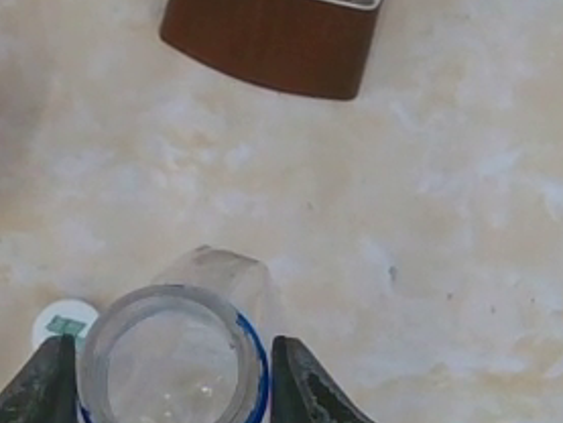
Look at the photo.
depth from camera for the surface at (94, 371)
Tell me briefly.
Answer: The camera is separated from the surface at (94, 371) by 0.146 meters.
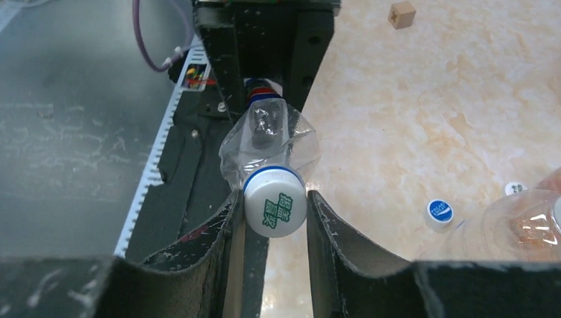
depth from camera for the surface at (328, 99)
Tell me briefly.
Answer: The camera is separated from the surface at (328, 99) by 0.454 meters.
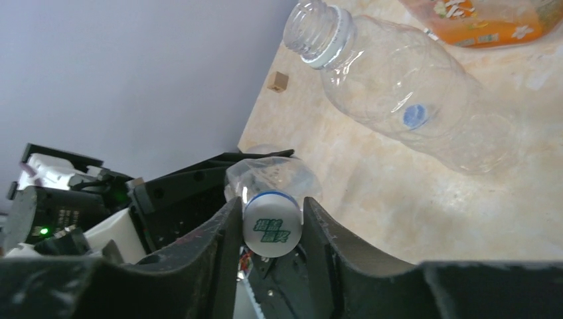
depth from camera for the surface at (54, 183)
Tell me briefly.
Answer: The camera is separated from the surface at (54, 183) by 0.369 meters.
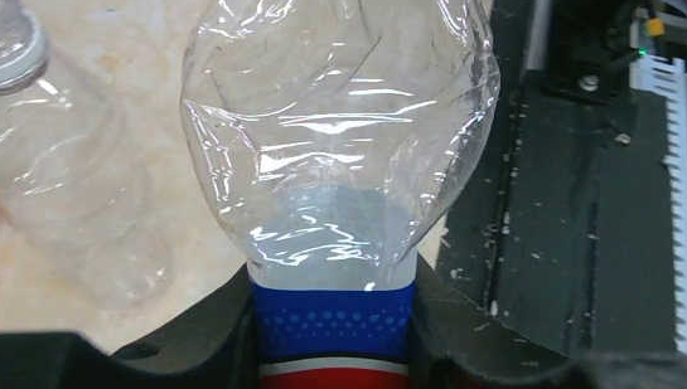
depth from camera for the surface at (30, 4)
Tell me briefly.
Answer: The camera is separated from the surface at (30, 4) by 0.437 meters.
